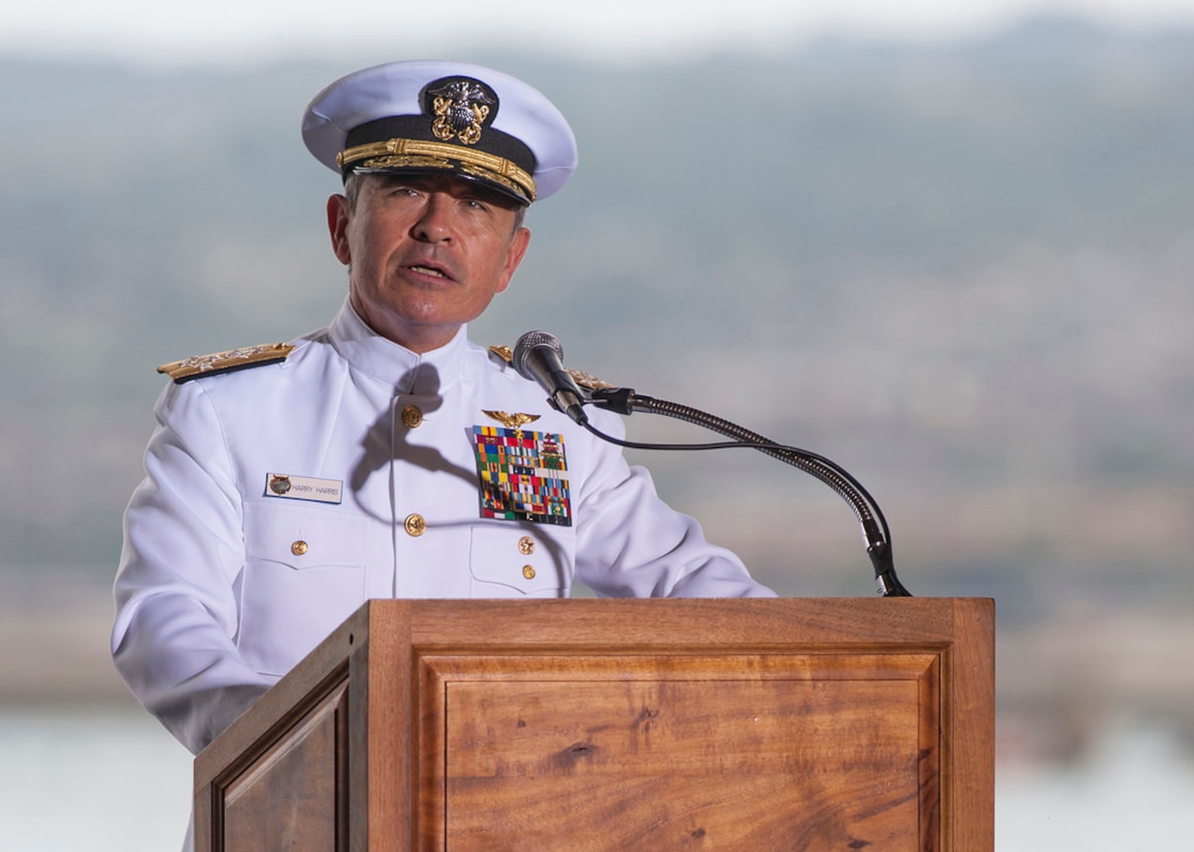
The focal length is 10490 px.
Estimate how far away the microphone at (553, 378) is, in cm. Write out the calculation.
Edge pixels: (513, 349), (587, 419)
Actual size parallel to the image plane ≈ 10.1 cm
Apparent size = √((587 − 513)² + (419 − 349)²) = 102 px
Depth = focal length × actual size / apparent size = 10490 × 10.1 / 102 = 1038.7 cm
